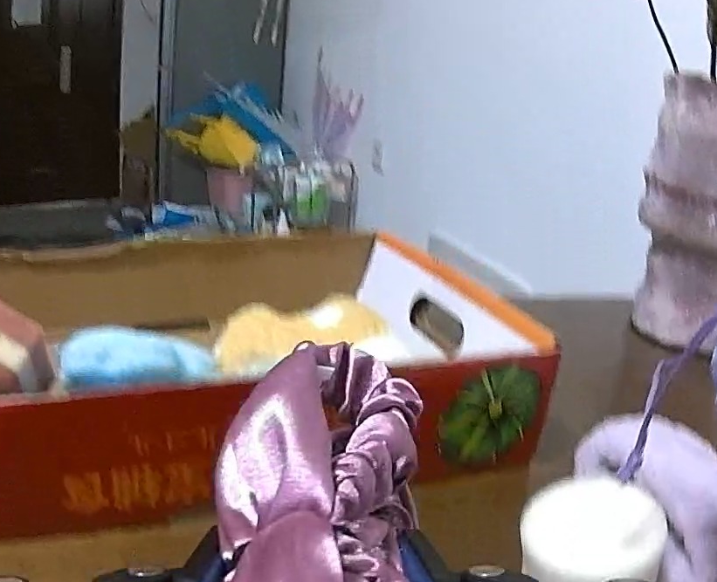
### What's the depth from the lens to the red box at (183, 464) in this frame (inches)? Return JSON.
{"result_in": 10.1}

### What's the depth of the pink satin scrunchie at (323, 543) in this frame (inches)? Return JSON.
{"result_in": 4.3}

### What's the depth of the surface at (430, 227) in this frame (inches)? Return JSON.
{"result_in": 62.6}

